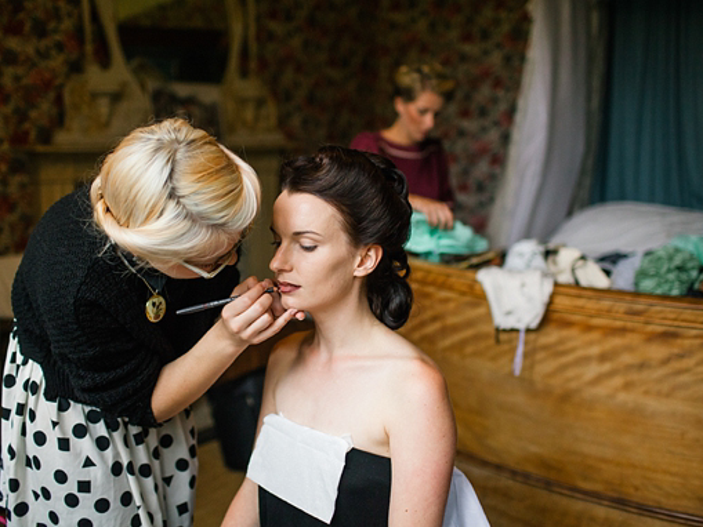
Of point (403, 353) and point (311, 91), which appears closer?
point (403, 353)

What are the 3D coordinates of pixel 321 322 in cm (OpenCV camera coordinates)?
(-7, 13, 147)

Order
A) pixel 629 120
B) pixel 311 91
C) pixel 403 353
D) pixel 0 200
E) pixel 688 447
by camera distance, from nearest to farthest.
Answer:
pixel 403 353 → pixel 688 447 → pixel 0 200 → pixel 629 120 → pixel 311 91

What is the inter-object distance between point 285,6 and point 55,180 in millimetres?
2103

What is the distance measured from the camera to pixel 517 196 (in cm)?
394

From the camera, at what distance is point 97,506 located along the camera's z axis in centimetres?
141

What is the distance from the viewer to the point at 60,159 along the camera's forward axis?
143 inches

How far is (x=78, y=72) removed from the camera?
3.70 metres

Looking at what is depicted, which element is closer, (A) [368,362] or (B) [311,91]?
(A) [368,362]

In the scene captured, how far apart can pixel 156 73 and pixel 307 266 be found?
3.07 m

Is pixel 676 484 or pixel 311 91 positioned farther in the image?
pixel 311 91

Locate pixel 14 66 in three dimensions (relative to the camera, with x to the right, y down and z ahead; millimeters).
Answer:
(-1745, -1019, 3459)

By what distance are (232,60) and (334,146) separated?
3.29 m

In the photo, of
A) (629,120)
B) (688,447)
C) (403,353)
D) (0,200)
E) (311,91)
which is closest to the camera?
(403,353)

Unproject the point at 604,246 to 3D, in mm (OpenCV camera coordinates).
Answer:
(1335, -91, 3624)

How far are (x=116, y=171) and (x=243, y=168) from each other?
0.22m

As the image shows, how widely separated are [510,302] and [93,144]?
8.03 ft

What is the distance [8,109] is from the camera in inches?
136

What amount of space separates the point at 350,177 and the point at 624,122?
11.1 feet

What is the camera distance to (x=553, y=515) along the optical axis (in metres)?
2.49

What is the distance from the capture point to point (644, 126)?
411 cm

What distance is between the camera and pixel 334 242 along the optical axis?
135 cm

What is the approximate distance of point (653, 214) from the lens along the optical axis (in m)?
3.75
